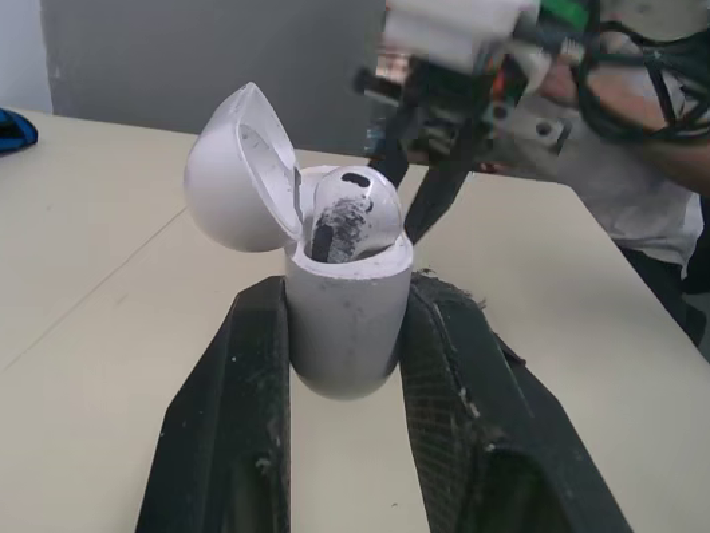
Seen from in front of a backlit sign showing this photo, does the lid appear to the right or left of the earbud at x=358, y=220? left
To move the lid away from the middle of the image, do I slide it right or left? left
